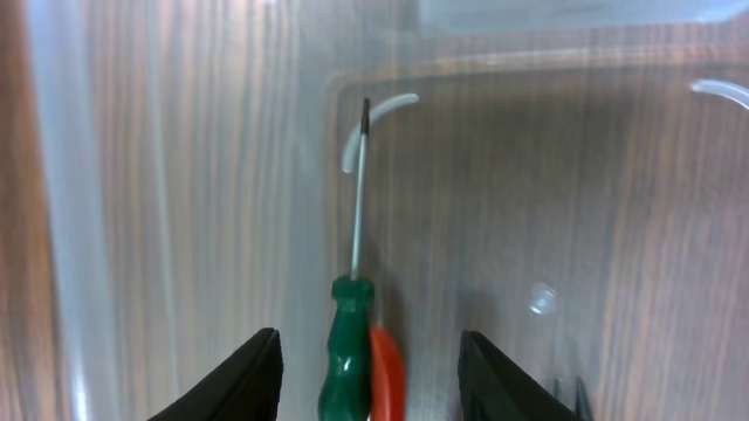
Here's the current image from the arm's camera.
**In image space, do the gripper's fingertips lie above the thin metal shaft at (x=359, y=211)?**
No.

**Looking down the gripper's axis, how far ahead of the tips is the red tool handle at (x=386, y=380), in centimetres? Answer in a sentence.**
The red tool handle at (x=386, y=380) lies ahead of the gripper tips, along the gripper axis, by 2.5 cm.

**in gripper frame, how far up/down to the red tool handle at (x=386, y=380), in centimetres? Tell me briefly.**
Shift 4.0 cm down.

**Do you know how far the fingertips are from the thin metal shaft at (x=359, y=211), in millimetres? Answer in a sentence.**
The gap between the jaw tips and the thin metal shaft at (x=359, y=211) is about 61 mm.

